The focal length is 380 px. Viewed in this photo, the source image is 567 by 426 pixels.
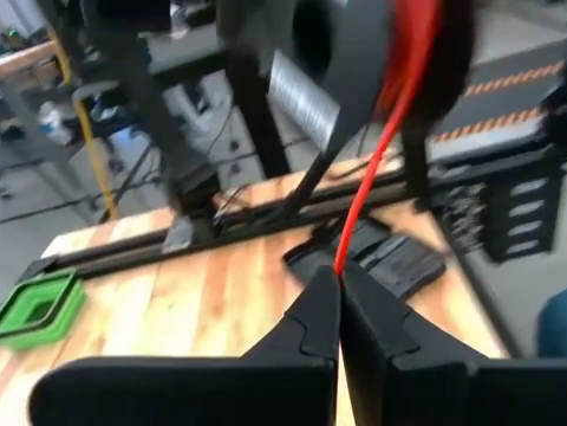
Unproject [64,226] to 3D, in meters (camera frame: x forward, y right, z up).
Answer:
(2.745, -1.527, -0.095)

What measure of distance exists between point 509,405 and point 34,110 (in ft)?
10.655

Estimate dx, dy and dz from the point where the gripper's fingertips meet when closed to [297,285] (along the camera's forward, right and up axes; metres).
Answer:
(0.449, 0.004, -0.086)

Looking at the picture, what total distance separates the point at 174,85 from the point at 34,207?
277.8 cm

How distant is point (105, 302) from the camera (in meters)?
0.663

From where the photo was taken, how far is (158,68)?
3.073 ft

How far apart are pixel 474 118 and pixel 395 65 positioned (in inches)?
98.17

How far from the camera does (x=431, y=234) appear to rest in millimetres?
556

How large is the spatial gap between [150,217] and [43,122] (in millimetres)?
2407

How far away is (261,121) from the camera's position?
1033 mm

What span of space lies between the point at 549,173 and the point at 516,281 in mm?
873

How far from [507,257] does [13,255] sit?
9.609 feet

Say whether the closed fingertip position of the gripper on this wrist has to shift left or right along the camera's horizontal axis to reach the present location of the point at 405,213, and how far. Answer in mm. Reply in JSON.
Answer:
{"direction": "right", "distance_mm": 183}

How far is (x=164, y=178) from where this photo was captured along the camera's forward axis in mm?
621

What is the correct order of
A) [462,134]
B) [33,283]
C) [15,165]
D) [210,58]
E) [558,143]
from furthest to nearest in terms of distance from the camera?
[15,165], [462,134], [210,58], [33,283], [558,143]

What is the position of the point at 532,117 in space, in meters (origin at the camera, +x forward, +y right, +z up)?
(2.097, 1.420, 0.544)

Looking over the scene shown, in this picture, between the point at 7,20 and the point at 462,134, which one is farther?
the point at 7,20

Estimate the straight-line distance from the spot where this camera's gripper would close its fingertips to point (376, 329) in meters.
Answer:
0.042

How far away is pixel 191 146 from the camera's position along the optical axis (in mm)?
622

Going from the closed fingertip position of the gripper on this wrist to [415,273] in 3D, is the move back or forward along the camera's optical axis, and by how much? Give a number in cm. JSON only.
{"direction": "forward", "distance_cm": 37.5}

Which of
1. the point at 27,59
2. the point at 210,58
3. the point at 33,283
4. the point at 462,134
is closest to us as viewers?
the point at 33,283

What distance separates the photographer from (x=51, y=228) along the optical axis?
9.073ft

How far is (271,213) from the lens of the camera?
69.3cm

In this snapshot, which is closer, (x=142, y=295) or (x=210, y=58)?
(x=142, y=295)

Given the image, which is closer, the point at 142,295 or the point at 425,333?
the point at 425,333

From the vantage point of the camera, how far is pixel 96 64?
0.925 m

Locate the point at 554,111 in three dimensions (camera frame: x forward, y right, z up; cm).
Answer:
(56.2, 41.7, 15.5)
